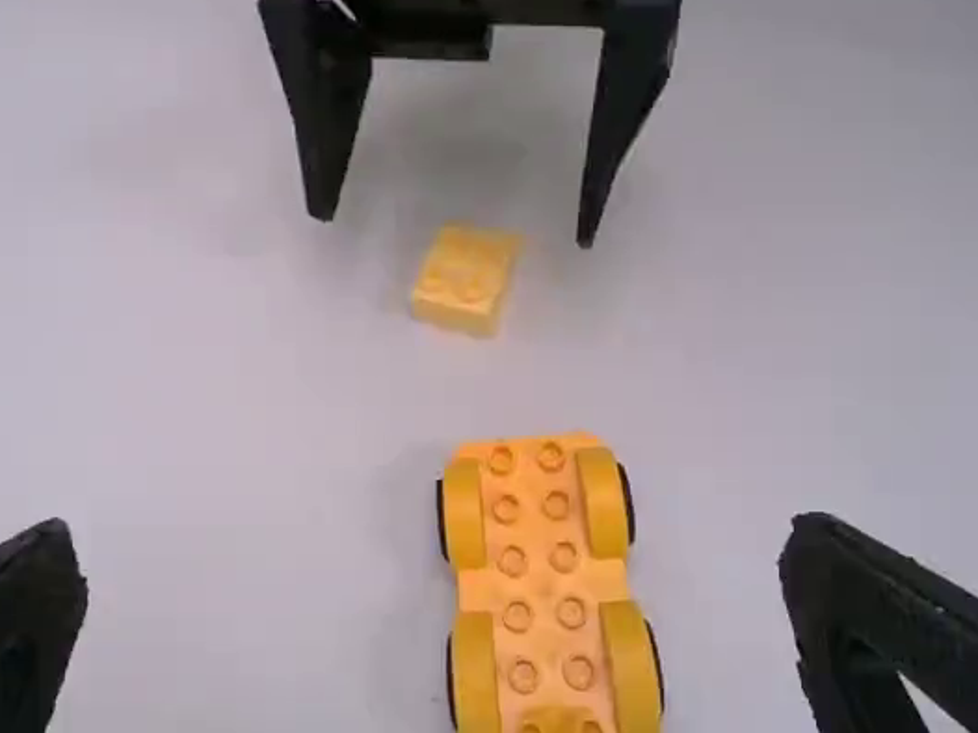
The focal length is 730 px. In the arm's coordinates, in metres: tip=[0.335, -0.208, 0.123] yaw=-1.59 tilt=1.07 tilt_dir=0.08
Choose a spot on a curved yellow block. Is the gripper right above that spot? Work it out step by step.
Curved yellow block: at (607, 514)
Where the gripper would land: (522, 679)
Offset right in the picture: about 0.028 m
Offset up in the picture: about 0.044 m
Picture right, in the arm's axes = (cos(yaw), sin(yaw)) = (cos(-1.59), sin(-1.59)) = (-0.019, -1.000)
Picture up, in the arm's axes = (-sin(yaw), cos(yaw)) = (1.000, -0.019)
Move = offset right * picture right + offset up * picture up = 0.028 * (-0.019, -1.000) + 0.044 * (1.000, -0.019) = (0.043, -0.029) m
Goal = tip + move = (0.335, -0.208) + (0.043, -0.029) = (0.378, -0.237) m
Distance to move = sqrt(0.043^2 + (-0.029)^2) = 0.052 m
Lined up (within 0.02 m)? 0.052 >= 0.02, so no
